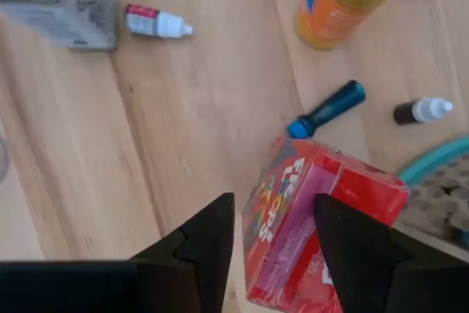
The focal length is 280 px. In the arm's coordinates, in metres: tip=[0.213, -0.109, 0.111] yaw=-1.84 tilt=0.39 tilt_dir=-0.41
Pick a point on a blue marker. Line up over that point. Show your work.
Blue marker: pixel (349, 96)
Where the gripper would land: (269, 201)
Gap right in the image ~ 0.073 m
Gap up in the image ~ 0.072 m
Image right, in the arm's axes = (cos(yaw), sin(yaw)) = (cos(-1.84), sin(-1.84)) = (-0.266, -0.964)
Image up, in the arm's axes = (-sin(yaw), cos(yaw)) = (0.964, -0.266)
Move = gap right * image right + gap up * image up = 0.073 * (-0.266, -0.964) + 0.072 * (0.964, -0.266) = (0.050, -0.090) m
Target = tip + move = (0.213, -0.109) + (0.050, -0.090) = (0.263, -0.199) m
Length of the move = sqrt(0.050**2 + (-0.090)**2) = 0.103 m
Lined up before the move (within 0.02 m)? 0.103 >= 0.02, so no
